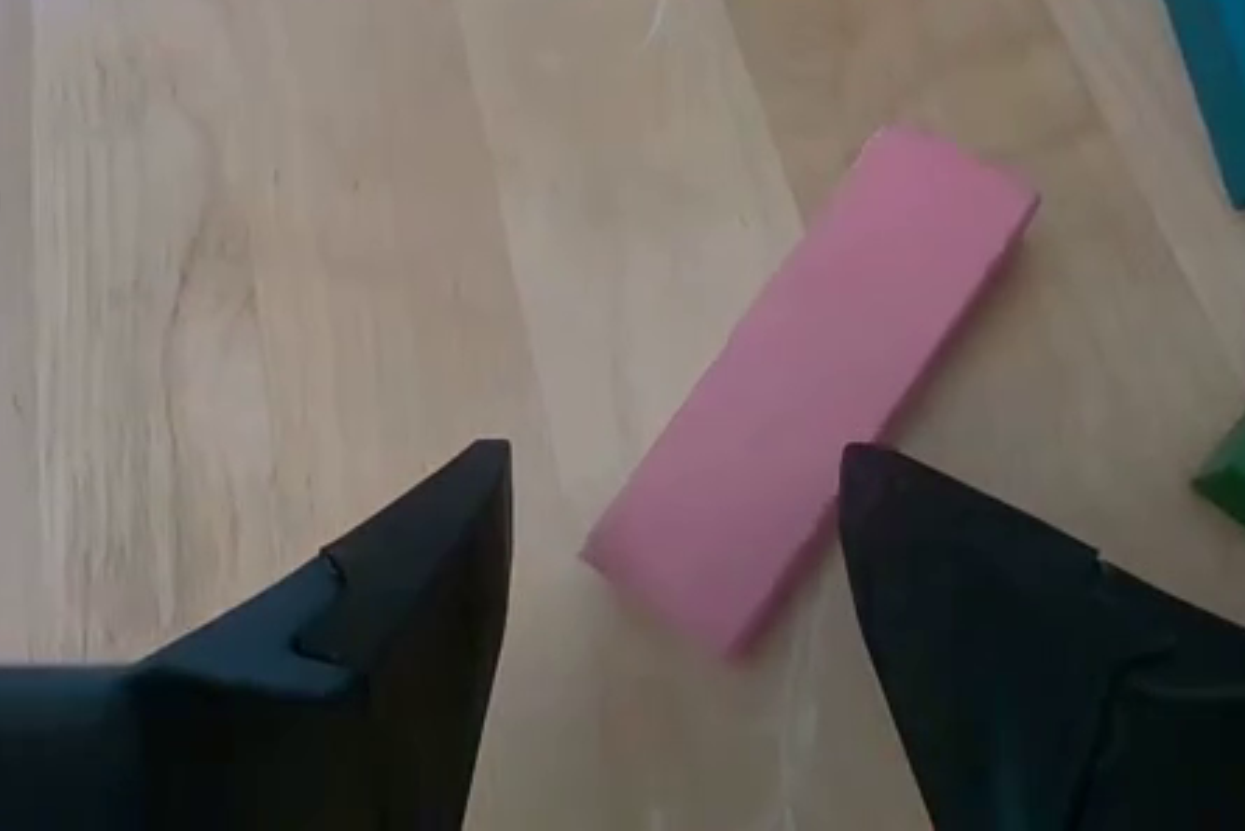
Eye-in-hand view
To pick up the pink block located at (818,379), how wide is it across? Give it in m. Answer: 0.024 meters
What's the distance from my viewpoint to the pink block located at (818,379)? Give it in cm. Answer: 12.0 centimeters
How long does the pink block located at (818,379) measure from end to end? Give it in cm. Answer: 7.5 centimeters
